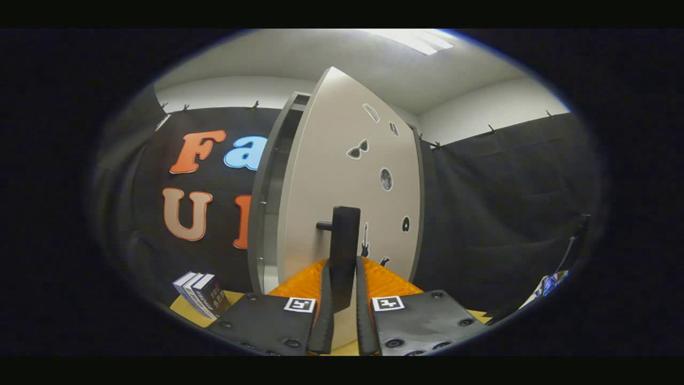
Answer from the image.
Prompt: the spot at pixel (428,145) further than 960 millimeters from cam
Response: Yes

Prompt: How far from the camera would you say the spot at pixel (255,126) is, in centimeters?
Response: 86.1 centimeters

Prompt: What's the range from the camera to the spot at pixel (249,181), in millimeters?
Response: 765 millimeters

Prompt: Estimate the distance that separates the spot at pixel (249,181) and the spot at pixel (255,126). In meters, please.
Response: 0.410 meters

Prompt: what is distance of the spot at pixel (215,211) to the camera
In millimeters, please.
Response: 662 millimeters

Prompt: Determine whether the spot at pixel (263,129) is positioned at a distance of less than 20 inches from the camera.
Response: No

